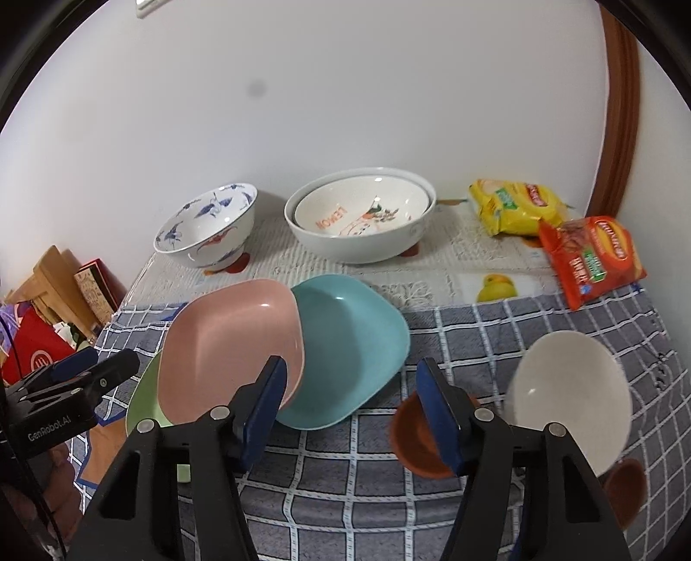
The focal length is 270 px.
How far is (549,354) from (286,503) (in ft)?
0.757

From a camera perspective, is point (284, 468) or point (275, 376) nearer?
point (275, 376)

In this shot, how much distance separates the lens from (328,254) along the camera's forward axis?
30.4 centimetres

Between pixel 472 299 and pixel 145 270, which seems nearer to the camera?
pixel 472 299

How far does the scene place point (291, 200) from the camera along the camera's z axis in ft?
1.143

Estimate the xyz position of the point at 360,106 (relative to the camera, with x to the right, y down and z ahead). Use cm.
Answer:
(1.5, -28.3, 33.0)

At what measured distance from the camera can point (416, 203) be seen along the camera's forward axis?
0.345m

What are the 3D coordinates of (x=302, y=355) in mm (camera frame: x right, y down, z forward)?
(-34, 44, 186)

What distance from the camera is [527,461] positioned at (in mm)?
52

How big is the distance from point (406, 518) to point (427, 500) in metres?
0.021

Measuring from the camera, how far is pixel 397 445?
16.4 centimetres

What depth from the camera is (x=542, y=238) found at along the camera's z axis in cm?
27.4

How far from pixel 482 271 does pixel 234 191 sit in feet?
1.317

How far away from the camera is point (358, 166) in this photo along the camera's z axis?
1.315ft

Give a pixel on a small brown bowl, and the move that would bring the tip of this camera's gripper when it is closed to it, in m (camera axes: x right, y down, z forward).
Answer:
(415,445), offset (0.047, 0.078, 0.045)

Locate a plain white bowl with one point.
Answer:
(570,397)

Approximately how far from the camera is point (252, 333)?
233mm

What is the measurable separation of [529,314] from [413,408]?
0.556 feet

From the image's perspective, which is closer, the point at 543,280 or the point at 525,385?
the point at 525,385
